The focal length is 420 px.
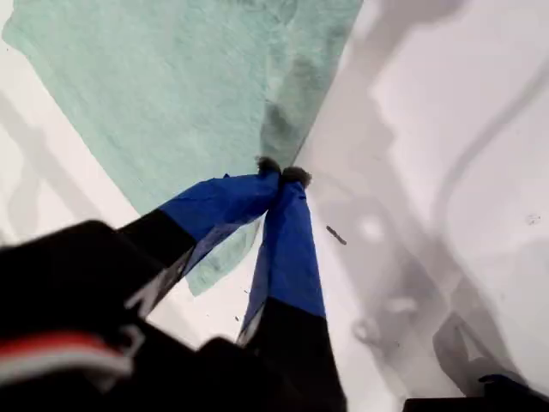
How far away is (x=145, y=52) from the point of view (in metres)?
0.283

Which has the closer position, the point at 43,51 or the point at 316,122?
the point at 316,122

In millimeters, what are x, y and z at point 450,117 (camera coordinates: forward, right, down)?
(209, 88, -44)

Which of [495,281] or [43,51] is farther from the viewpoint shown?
[43,51]

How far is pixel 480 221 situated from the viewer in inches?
8.55

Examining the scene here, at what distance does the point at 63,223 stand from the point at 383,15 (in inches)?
12.94

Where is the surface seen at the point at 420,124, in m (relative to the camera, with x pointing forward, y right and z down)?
(0.216, 0.076, -0.042)

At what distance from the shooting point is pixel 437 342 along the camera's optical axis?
250 mm

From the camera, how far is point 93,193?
0.358 metres

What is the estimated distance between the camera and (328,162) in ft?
0.806

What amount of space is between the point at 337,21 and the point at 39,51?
250mm

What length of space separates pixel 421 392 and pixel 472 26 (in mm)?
211

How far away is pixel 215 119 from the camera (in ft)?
0.892

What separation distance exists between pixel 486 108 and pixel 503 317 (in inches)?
4.38

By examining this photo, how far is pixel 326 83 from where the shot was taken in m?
0.229

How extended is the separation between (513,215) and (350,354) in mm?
136

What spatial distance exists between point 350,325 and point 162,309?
0.168 metres

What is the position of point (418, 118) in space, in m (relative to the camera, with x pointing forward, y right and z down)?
(0.216, 0.075, -0.045)

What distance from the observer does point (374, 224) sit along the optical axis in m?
0.245

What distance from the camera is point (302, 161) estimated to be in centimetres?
25.4
